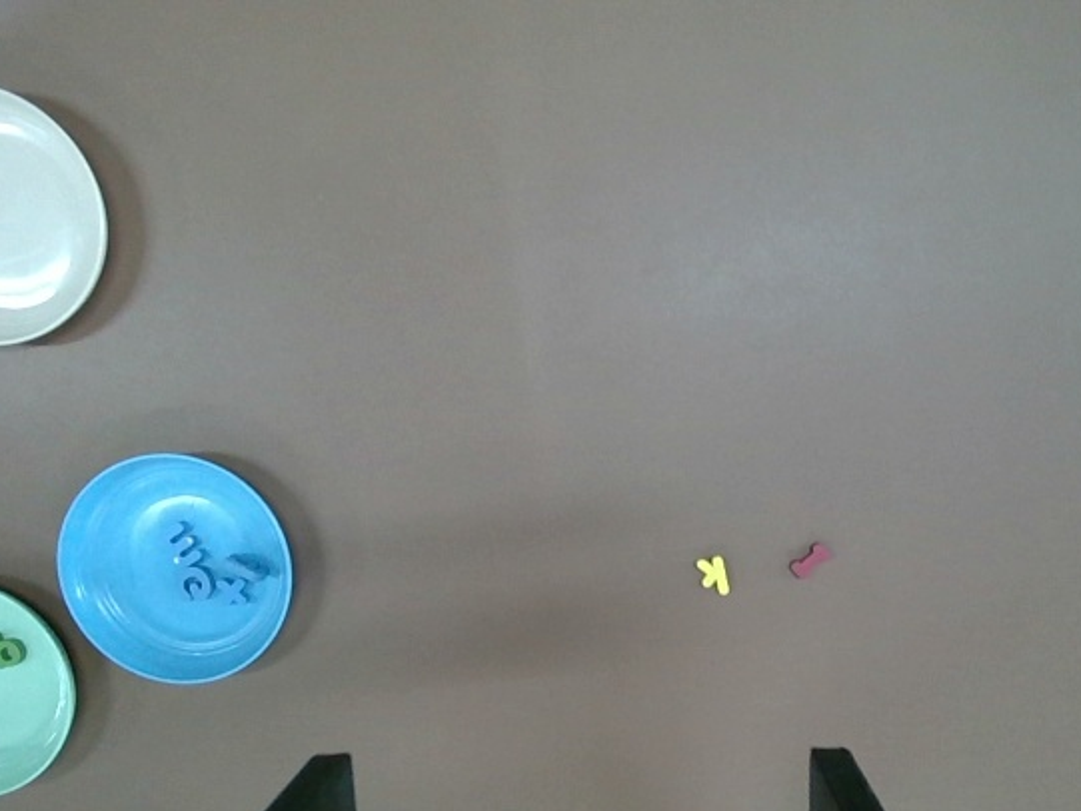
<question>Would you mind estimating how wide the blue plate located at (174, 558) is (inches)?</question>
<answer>The blue plate located at (174, 558): about 7.6 inches.</answer>
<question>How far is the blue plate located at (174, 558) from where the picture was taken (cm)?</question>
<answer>66.0 centimetres.</answer>
